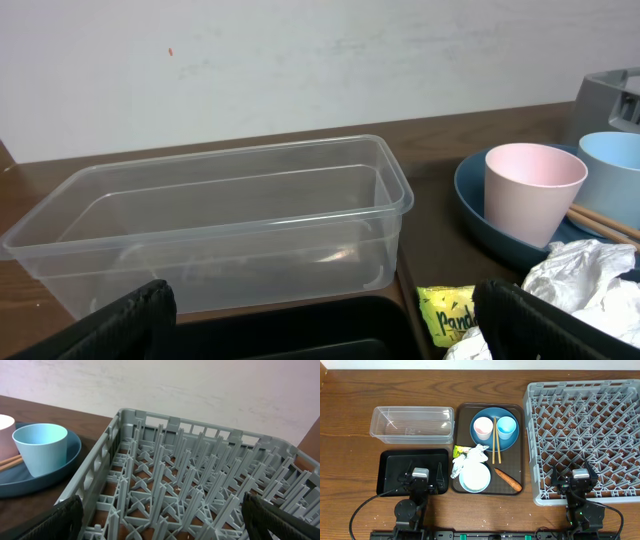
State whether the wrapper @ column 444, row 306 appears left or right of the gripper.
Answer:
Right, judging by the image.
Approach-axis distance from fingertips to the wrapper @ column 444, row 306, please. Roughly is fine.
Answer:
12 centimetres ahead.
